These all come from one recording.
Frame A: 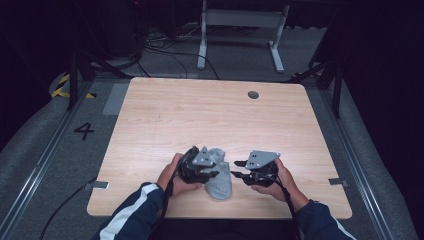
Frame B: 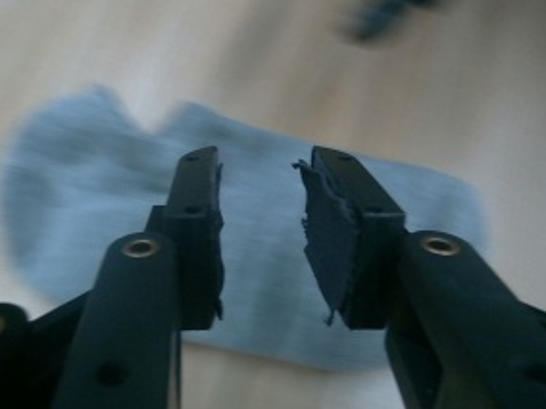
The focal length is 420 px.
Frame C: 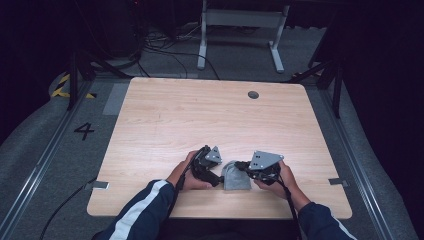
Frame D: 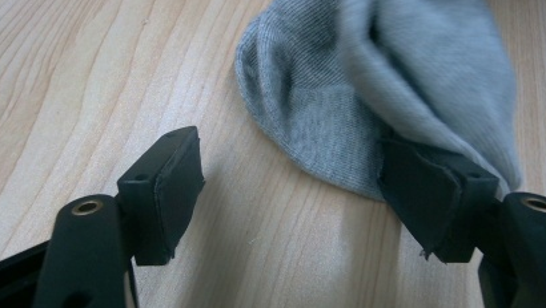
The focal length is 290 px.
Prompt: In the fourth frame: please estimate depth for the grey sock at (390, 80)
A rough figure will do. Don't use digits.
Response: Eight centimetres.

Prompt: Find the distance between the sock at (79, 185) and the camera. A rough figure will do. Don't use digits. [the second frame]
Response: Sixteen centimetres.

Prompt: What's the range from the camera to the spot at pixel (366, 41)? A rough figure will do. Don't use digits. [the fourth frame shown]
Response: Eight centimetres.

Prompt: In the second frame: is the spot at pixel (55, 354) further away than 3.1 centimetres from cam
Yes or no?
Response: Yes.

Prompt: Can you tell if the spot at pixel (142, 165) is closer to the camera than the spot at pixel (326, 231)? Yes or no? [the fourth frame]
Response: Yes.

